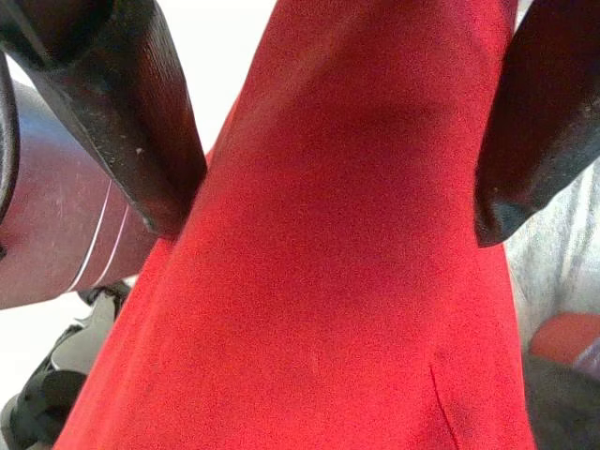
### Depth of the spot at pixel (x=322, y=114) from the viewer?
A: 5.0 inches B: 2.7 inches C: 9.5 inches
B

### what is distance of the spot at pixel (x=128, y=183) to the camera
A: 1.8 inches B: 2.6 inches
B

### How far away from the viewer does the spot at pixel (x=185, y=401) sit?
A: 1.5 inches B: 0.6 inches C: 0.9 inches D: 2.4 inches
D

### Not the pixel distance, the real one: how far is the spot at pixel (x=185, y=401) from the spot at pixel (x=322, y=114)?
A: 4.2 inches B: 8.0 inches C: 2.2 inches D: 15.2 inches
C

### Can you tell if the spot at pixel (x=449, y=48) is more than 1.6 inches away from the camera?
A: Yes B: No
A

### From this vantage point, how far off is the spot at pixel (x=407, y=142)?
A: 2.6 inches B: 1.8 inches
A

### The spot at pixel (x=198, y=388) — depth?
A: 2.4 inches B: 1.7 inches C: 3.6 inches
A

